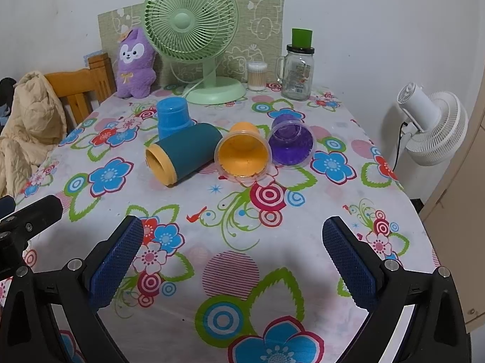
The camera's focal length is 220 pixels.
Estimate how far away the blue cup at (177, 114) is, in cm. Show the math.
Physical span ≈ 5.2 cm
Edges: (158, 120), (188, 111)
Span in pixels = √((188 − 158)² + (120 − 111)²) = 31 px
Distance from the camera = focal length × physical span / span in pixels = 220 × 5.2 / 31 = 36.9 cm
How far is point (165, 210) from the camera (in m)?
0.271
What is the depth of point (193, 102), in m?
0.537
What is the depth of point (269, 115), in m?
0.476
